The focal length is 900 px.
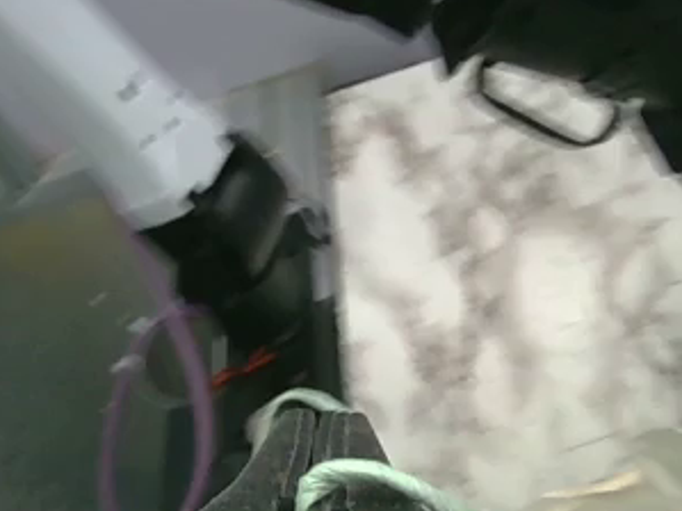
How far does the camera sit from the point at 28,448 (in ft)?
2.086

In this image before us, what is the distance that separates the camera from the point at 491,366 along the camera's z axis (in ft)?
1.801

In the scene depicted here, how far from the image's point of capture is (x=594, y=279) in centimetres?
56.5

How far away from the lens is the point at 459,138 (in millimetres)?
697

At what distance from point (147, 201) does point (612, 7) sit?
0.281m

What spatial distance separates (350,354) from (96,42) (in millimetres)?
251

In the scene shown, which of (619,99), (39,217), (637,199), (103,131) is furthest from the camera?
(39,217)

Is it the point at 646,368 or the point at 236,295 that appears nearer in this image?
the point at 646,368

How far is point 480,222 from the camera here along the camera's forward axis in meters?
0.631

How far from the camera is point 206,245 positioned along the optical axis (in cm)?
52.0

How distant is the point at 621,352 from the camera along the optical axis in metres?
0.523

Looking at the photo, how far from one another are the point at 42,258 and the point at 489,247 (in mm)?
393

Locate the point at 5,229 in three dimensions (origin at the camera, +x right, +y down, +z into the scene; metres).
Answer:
(-0.304, -0.023, 0.824)

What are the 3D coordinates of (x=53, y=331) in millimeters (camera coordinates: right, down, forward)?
(-226, 61, 708)

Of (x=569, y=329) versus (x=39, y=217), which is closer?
(x=569, y=329)

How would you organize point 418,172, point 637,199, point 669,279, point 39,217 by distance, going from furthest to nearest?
point 39,217, point 418,172, point 637,199, point 669,279

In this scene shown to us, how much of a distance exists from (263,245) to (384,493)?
43.9cm

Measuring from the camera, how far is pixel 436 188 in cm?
66.9

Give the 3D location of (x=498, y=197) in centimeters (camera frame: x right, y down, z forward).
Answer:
(11.2, -4.1, 64.2)

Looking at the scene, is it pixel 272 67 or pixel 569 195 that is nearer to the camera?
pixel 569 195

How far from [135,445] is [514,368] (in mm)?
258

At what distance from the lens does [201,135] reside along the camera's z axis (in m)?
0.513

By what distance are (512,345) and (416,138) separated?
224mm
